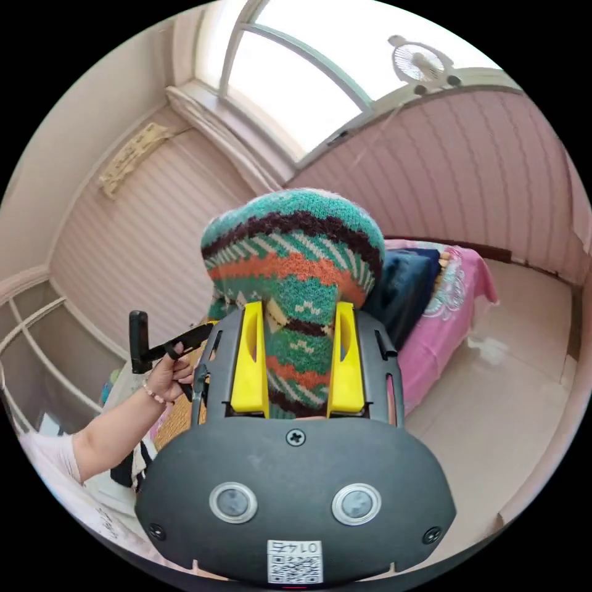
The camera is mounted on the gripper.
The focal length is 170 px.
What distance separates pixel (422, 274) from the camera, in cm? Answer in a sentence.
Pixel (422, 274) is at a depth of 30.2 cm.

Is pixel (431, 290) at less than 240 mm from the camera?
No

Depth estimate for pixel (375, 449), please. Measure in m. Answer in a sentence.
Pixel (375, 449) lies at roughly 0.038 m from the camera.

